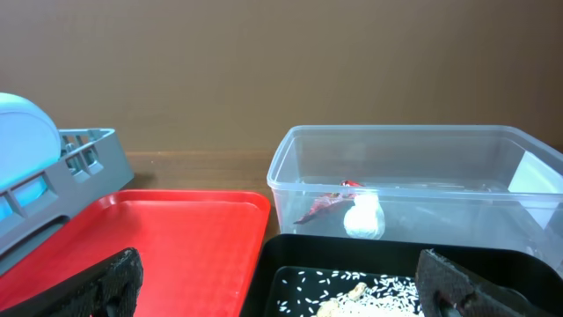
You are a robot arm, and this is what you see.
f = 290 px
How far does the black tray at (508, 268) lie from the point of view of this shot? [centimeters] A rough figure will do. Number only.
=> 28
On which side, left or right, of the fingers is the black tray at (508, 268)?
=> right
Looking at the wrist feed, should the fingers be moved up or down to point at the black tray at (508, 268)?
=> down
